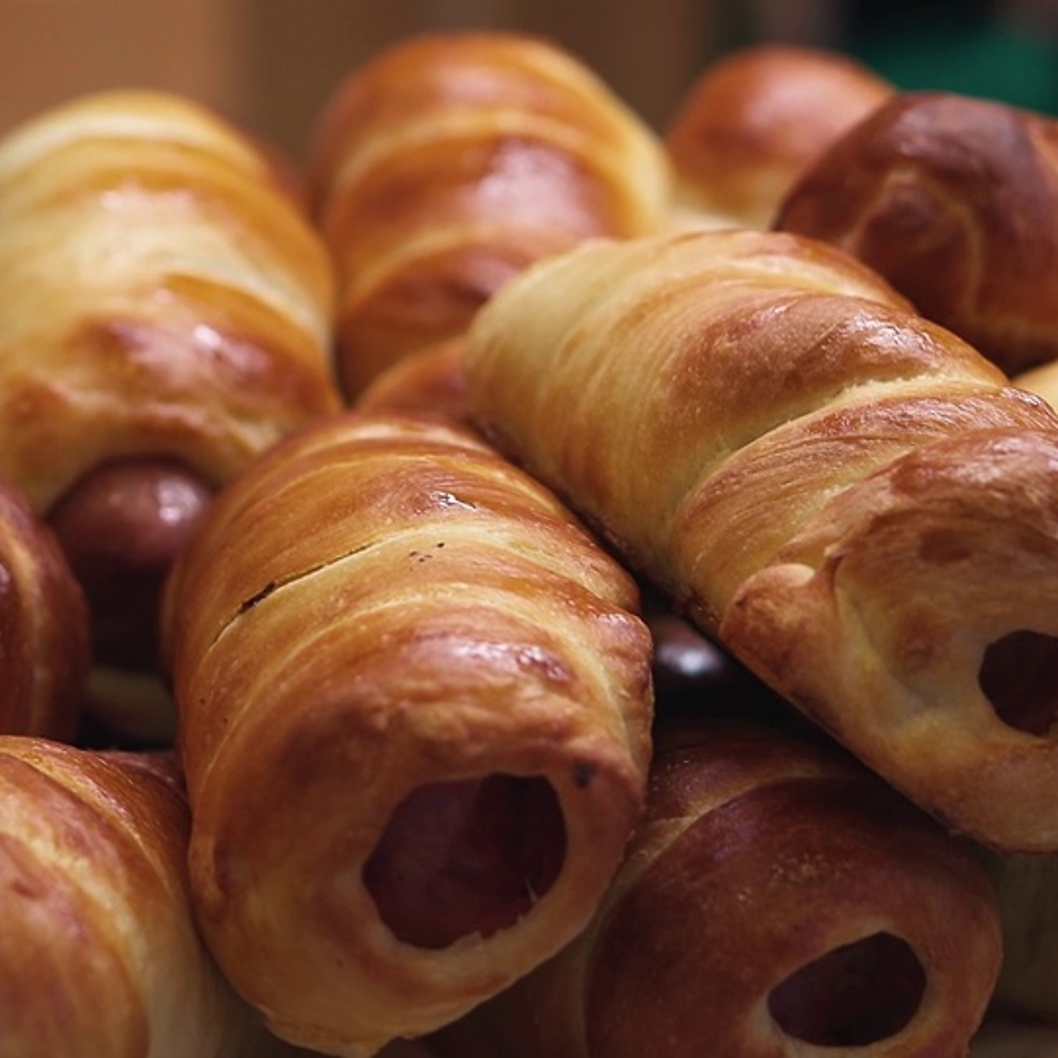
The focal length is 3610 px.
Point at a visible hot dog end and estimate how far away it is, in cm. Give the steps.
Position in the image: (128, 548)
Opposite edges: (114, 665), (137, 458)
Apparent size = sqrt((137 - 114)^2 + (665 - 458)^2) = 208 px
Real size: about 2.8 cm
Distance from the camera = focal length * real size / apparent size = 3610 * 2.8 / 208 = 48.6 cm
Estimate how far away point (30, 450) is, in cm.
48.2
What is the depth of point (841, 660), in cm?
38.4
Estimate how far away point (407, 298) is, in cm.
53.3
